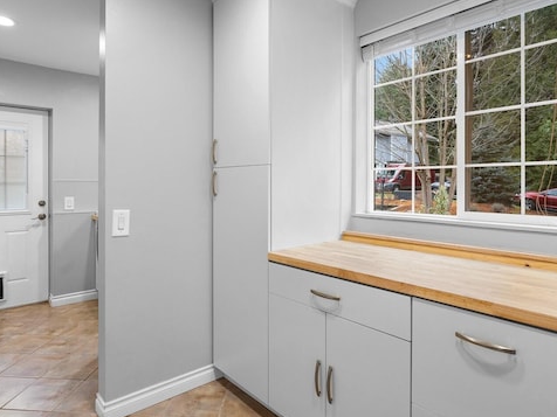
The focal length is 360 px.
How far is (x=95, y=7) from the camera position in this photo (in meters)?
2.40

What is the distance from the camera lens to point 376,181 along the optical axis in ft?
8.01

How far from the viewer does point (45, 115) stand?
3655 millimetres

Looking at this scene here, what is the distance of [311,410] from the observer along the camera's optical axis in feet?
5.42

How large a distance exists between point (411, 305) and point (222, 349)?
1.34m

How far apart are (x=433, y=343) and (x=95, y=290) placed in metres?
3.69

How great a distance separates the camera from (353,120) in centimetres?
240

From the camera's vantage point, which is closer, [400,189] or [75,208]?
[400,189]

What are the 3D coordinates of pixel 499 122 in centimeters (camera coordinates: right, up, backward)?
(114, 45, -189)

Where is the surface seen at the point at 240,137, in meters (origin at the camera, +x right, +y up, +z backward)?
(-0.22, 0.41, -2.04)

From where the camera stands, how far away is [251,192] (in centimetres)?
198

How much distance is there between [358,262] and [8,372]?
2.40 metres

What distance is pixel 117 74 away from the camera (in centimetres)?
186

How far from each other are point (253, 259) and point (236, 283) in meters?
0.22

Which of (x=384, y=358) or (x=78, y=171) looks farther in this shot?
(x=78, y=171)

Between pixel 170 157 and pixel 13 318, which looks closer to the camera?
pixel 170 157

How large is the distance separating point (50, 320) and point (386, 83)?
3440 millimetres

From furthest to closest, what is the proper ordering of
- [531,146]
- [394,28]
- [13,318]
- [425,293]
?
[13,318], [394,28], [531,146], [425,293]

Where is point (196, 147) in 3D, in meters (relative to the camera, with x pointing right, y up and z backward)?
(-0.51, 0.38, -2.20)

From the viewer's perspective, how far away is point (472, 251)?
5.93 ft

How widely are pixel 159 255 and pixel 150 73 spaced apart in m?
1.04

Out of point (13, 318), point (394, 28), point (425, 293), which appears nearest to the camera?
point (425, 293)

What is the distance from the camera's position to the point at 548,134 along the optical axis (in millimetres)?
1734
